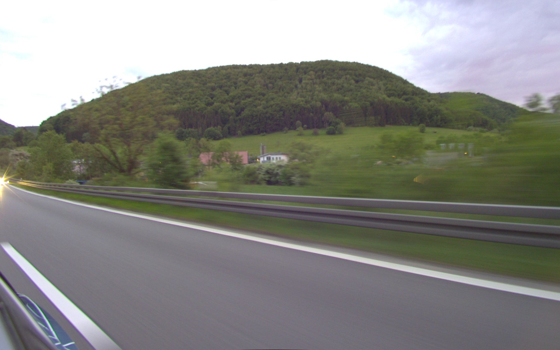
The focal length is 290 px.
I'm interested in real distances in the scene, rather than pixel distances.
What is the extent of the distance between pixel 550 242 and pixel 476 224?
2.88 ft

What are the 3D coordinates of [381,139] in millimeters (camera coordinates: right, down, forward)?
(22822, -7291, 63062)

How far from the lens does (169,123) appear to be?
3546cm

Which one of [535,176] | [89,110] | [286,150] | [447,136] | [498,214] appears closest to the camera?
[498,214]

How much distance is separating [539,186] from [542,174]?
0.91 feet

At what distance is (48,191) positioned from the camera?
2816 cm

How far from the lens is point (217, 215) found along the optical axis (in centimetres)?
921

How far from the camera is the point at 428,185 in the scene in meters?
8.15

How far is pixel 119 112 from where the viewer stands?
3128 centimetres

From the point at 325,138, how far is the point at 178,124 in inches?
1099

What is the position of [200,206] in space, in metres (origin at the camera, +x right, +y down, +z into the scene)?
(-2.50, 1.06, 9.65)

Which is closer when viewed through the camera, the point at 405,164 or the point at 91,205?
the point at 405,164

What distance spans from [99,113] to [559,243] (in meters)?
33.8

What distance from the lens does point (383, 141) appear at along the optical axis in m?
61.5

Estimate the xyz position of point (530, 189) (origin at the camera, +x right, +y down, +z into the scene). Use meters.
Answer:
(5.93, 0.35, 6.78)

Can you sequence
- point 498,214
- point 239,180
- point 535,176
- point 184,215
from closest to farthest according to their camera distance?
point 498,214, point 535,176, point 184,215, point 239,180

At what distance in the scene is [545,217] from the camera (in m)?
4.26

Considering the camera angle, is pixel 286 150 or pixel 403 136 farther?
pixel 286 150

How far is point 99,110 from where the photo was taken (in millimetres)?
28721

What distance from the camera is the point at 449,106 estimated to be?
14024 mm

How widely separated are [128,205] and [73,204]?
5897 mm

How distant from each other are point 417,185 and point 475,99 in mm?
7658
